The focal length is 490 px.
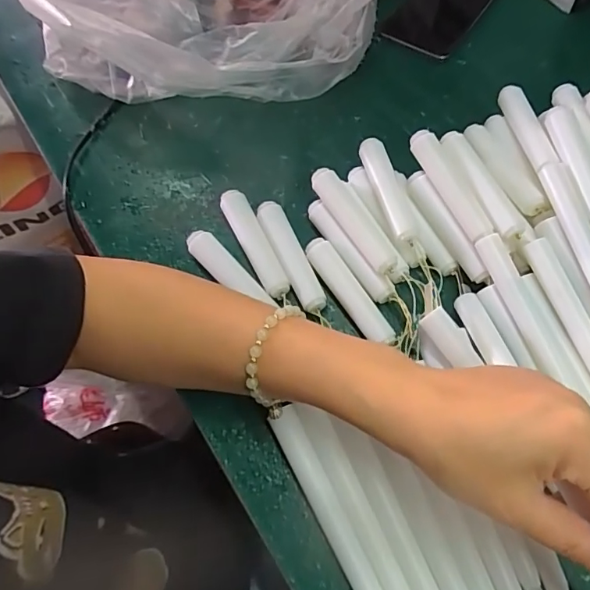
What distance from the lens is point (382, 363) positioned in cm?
23.2

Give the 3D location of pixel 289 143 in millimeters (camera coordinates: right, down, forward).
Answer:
(-2, -129, 405)

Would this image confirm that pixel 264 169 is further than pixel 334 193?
Yes

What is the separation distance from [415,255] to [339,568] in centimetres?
19.4

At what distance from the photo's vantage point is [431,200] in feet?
1.09

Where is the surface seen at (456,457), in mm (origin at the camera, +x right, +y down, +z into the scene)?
(69, 68, 202)

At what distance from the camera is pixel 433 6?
56.8 cm

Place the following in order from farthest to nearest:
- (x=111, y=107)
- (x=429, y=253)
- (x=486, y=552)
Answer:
(x=111, y=107), (x=429, y=253), (x=486, y=552)

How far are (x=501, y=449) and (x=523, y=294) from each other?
135 millimetres

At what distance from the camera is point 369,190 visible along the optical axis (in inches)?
13.88

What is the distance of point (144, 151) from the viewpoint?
16.41 inches

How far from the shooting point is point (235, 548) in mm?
481

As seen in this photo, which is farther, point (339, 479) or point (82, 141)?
point (82, 141)

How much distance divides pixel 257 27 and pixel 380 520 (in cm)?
35.7

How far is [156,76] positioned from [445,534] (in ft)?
1.22

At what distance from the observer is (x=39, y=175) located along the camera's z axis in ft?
2.15

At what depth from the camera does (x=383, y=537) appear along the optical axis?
0.27 meters

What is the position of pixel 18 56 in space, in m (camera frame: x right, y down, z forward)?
(-0.256, -0.226, 0.477)

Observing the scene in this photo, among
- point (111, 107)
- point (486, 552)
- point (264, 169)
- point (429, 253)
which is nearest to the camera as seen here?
point (486, 552)

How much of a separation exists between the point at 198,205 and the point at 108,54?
138 mm

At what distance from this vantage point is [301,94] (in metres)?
0.39

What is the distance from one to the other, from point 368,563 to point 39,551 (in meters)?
0.19

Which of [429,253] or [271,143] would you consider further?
[271,143]
